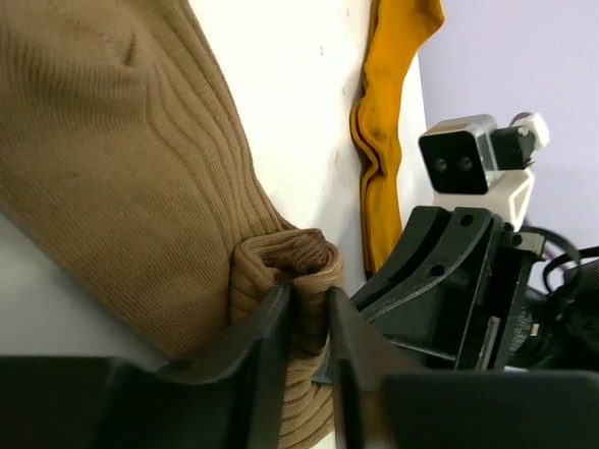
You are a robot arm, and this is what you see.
- How far left/right must the TCP travel to sit in line with the sock at (127, 177)?
- 4.7 centimetres to the left
